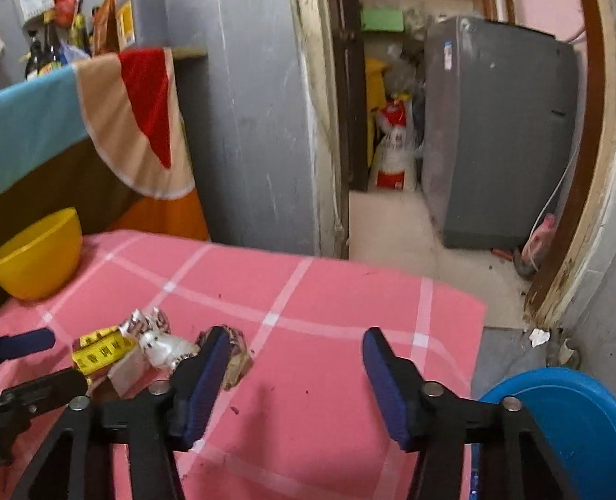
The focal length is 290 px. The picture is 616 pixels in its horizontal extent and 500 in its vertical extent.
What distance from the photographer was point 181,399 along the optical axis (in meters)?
0.069

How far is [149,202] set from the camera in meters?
0.435

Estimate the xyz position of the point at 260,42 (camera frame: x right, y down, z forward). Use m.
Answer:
(-0.086, -0.407, 0.446)

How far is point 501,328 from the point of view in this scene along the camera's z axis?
70.3 cm

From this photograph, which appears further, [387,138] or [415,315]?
[387,138]

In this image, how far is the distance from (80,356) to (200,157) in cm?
59.3

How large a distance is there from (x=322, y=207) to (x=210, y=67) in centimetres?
40.8

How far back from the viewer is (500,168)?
0.777 m

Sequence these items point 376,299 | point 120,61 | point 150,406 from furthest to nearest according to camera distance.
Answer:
point 120,61, point 376,299, point 150,406

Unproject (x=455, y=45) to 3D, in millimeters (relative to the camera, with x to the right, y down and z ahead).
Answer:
(451, -611, 605)

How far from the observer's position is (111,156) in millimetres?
343

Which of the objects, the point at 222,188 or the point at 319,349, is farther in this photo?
the point at 222,188

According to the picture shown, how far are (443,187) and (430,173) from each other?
211 millimetres

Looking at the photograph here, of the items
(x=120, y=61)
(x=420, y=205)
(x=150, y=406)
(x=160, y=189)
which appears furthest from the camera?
(x=420, y=205)

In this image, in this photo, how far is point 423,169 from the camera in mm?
1267

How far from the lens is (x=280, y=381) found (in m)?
0.158

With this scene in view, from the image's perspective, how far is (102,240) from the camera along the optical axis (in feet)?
0.995

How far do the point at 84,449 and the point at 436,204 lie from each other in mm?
1189

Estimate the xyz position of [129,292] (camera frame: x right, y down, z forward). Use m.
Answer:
(-0.166, 0.039, 0.228)

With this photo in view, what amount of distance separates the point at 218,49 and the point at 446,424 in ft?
2.145

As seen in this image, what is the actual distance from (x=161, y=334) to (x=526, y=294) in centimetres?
107.2

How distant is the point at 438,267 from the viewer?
0.950m

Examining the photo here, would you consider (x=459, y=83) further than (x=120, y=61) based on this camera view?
Yes
